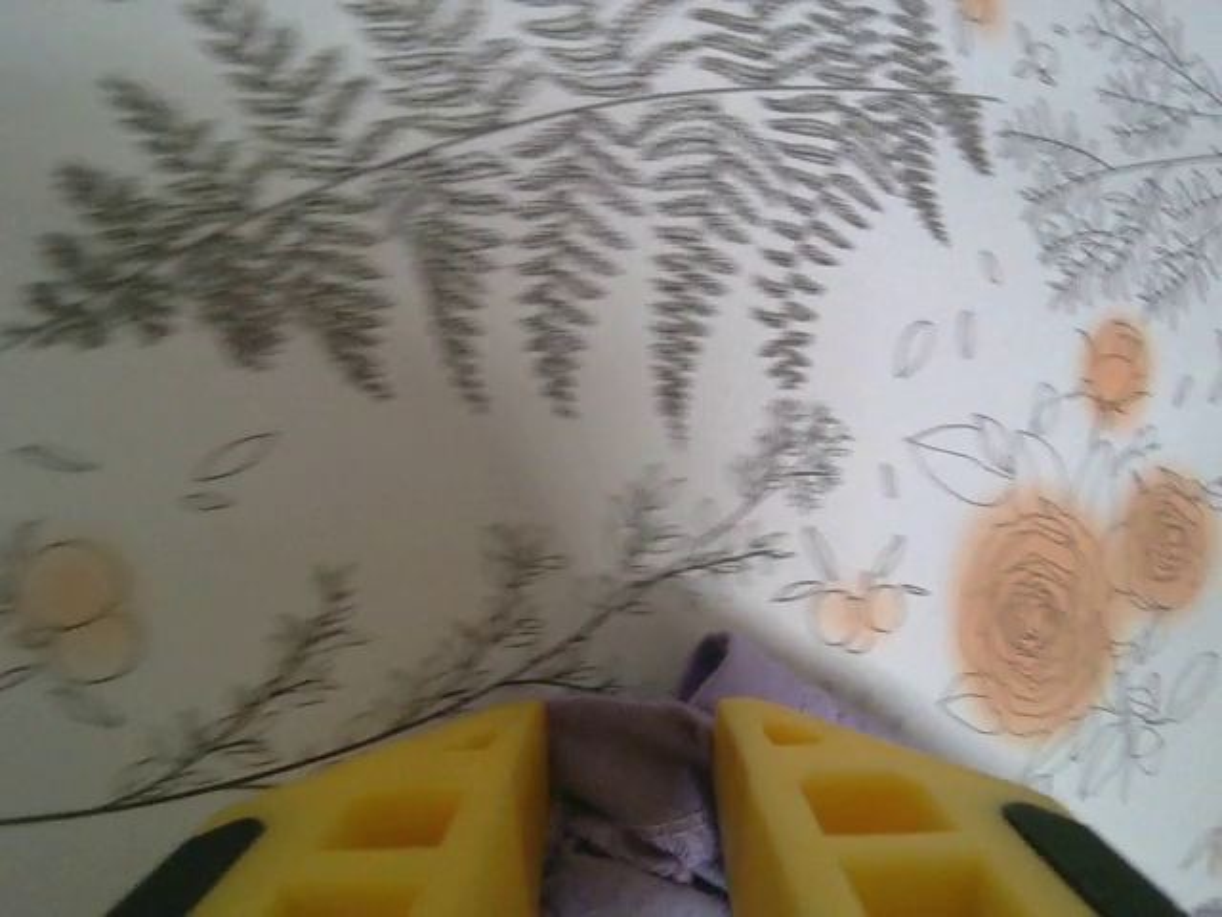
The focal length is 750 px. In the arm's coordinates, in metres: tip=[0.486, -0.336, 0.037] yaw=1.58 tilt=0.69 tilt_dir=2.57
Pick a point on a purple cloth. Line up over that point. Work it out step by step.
Purple cloth: at (764, 673)
Going straight down, the gripper lands at: (606, 718)
Offset right in the image: about 0.025 m
Offset up in the image: about 0.005 m
Image right, in the arm's axes = (cos(yaw), sin(yaw)) = (cos(1.58), sin(1.58)) = (-0.009, 1.000)
Image up, in the arm's axes = (-sin(yaw), cos(yaw)) = (-1.000, -0.009)
Move = offset right * image right + offset up * image up = 0.025 * (-0.009, 1.000) + 0.005 * (-1.000, -0.009) = (-0.005, 0.025) m
Goal = tip + move = (0.486, -0.336) + (-0.005, 0.025) = (0.481, -0.311) m
Distance to move = sqrt((-0.005)^2 + 0.025^2) = 0.025 m
Already lined up (within 0.02 m)? 0.025 >= 0.02, so no
